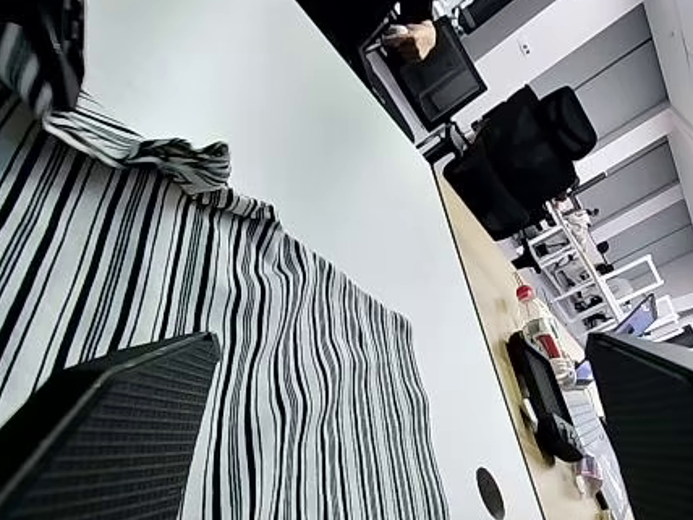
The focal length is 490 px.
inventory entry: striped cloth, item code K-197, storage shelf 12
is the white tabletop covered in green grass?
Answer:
no, there's no grass on the tabletop.
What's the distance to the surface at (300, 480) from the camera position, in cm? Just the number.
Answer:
24.7
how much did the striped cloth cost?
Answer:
i can't tell the price of the cloth from a photo.
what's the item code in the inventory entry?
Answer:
it's K-197
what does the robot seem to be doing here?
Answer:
it looks like it's handling a striped cloth on a white table, maybe to fold or spread it out.
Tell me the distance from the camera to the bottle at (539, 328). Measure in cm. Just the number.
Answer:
81.6
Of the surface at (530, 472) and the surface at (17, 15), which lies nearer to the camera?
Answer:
surface at (17, 15)
